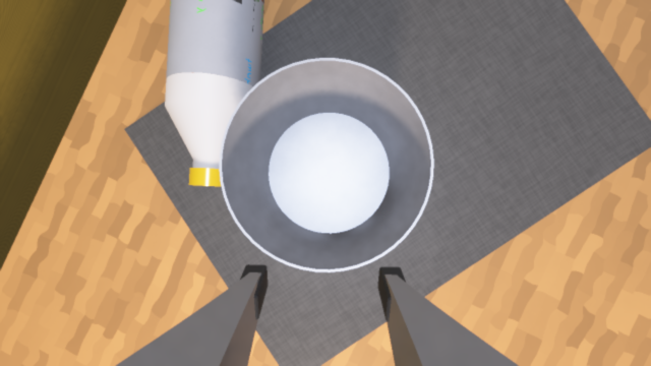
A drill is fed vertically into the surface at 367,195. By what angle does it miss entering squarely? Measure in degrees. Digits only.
0
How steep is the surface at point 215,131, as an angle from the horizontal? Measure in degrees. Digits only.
39
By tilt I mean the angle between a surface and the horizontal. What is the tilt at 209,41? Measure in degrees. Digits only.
13
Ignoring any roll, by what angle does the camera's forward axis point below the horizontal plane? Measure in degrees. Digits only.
88
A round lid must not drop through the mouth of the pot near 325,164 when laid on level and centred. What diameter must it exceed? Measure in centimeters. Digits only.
12
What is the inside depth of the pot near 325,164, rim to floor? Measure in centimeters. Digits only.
9
